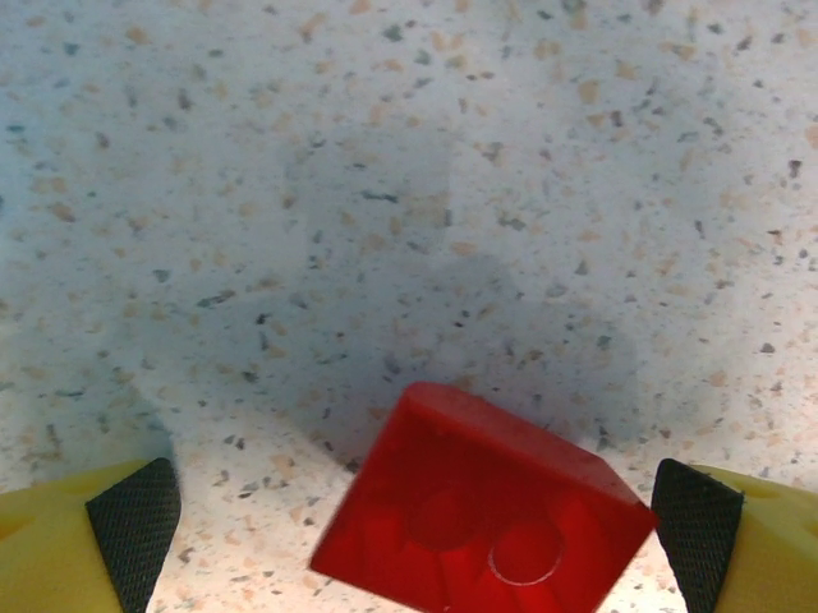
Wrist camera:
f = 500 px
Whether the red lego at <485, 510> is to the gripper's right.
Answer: yes
